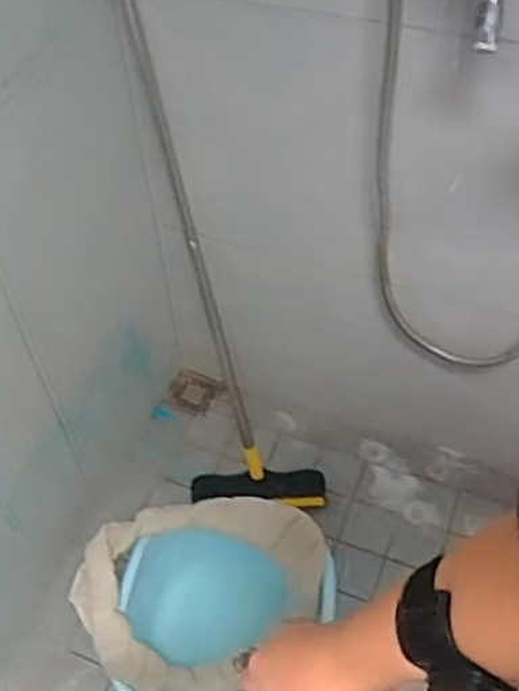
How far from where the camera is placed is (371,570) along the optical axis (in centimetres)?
126.8

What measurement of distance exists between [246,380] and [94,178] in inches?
19.06

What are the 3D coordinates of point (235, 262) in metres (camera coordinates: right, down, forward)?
(-0.038, -0.131, 1.236)

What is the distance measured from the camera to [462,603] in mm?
393

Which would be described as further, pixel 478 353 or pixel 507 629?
pixel 478 353

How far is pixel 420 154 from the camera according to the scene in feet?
3.016

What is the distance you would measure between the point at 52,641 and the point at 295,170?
0.782 m

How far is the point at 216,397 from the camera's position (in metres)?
1.471

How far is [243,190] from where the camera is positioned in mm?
1155

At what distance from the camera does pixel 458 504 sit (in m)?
1.311

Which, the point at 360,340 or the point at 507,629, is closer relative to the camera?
the point at 507,629

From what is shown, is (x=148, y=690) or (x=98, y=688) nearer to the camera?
(x=148, y=690)

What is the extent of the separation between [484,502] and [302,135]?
673 mm

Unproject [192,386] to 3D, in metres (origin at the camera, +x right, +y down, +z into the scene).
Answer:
(-0.133, 0.080, 1.540)

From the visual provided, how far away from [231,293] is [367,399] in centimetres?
29.5

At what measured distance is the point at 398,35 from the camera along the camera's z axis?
848mm

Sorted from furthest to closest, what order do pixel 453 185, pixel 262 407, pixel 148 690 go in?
pixel 262 407, pixel 148 690, pixel 453 185

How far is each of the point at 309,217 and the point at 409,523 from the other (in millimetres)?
529

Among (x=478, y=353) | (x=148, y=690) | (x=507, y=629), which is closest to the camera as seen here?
(x=507, y=629)

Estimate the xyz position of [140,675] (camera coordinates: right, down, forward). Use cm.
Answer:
(-16.0, 44.4, 105.2)

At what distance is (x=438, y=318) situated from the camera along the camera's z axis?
1134mm

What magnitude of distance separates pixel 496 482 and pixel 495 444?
0.079 m

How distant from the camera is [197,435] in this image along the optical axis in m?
1.445
